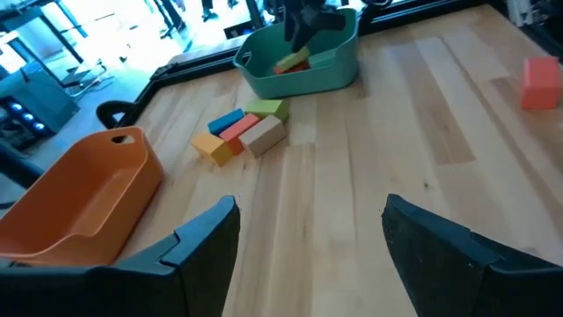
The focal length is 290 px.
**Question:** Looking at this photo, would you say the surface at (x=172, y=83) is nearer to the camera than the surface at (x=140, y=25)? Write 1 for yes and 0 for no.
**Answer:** 1

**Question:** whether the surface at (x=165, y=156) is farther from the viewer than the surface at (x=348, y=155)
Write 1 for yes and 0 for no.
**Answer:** 1

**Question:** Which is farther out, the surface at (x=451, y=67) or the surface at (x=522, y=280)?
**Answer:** the surface at (x=451, y=67)

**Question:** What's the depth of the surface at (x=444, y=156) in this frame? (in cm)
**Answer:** roughly 32.2 centimeters

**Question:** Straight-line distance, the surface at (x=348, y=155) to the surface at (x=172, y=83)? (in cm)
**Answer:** roughly 52.9 centimeters

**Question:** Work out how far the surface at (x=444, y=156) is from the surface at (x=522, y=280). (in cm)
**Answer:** roughly 30.7 centimeters

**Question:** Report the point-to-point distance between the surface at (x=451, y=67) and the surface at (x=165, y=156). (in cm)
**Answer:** roughly 48.2 centimeters

